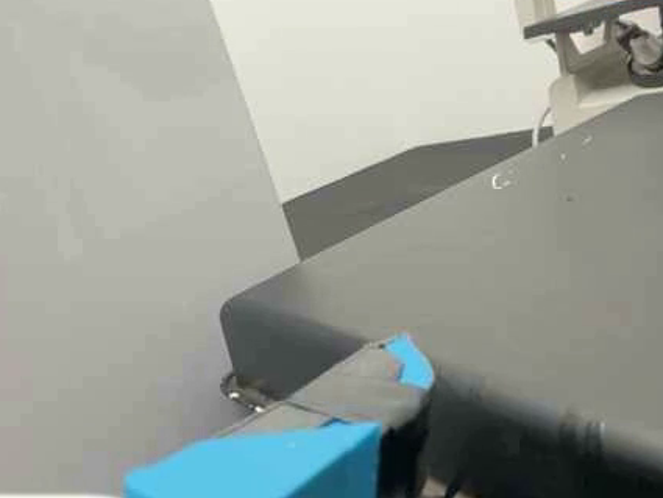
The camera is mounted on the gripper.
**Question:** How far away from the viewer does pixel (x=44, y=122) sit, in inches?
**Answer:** about 12in

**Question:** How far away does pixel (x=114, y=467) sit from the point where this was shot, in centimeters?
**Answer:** about 32cm

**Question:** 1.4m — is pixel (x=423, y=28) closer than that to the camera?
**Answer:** yes

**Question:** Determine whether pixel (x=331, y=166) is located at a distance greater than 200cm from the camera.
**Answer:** no

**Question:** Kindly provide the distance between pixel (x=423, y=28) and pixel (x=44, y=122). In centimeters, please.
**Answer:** about 89cm

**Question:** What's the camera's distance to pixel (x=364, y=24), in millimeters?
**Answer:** about 1148mm

